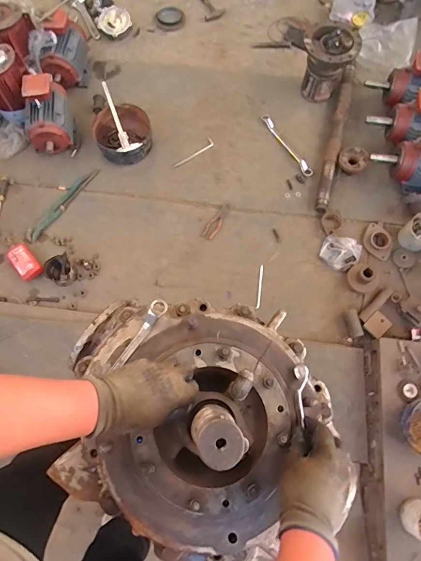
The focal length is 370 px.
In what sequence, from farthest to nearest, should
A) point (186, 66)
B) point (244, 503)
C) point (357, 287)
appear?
1. point (186, 66)
2. point (357, 287)
3. point (244, 503)

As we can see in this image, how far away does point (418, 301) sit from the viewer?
4.574 feet

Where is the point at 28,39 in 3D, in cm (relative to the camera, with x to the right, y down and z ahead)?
(-81.2, -107.2, 164.5)

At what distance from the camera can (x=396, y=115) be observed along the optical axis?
1.567m

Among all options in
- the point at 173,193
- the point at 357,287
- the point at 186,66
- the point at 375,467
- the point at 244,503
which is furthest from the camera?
the point at 186,66

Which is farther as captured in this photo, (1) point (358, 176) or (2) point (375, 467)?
(1) point (358, 176)

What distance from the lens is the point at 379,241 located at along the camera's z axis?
1.488 meters

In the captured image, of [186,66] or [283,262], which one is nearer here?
[283,262]

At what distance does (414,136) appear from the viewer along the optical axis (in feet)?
5.028

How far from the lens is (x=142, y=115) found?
5.521ft

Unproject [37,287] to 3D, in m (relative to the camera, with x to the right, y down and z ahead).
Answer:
(-0.666, 0.025, 1.418)

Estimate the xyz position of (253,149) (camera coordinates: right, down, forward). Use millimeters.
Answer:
(193, -589, 1662)

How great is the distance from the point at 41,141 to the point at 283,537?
1.604 metres

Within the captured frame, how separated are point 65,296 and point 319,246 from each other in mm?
1026

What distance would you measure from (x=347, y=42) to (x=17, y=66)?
1.382m

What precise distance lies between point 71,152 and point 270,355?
4.713ft

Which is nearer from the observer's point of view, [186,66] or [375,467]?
[375,467]

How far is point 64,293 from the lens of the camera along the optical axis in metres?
1.416

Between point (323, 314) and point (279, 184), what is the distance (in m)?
0.589

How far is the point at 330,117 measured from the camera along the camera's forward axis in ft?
5.551

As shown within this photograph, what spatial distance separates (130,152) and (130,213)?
0.257 meters

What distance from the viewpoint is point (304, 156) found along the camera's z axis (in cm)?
165.2

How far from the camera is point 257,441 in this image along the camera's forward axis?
57.2cm
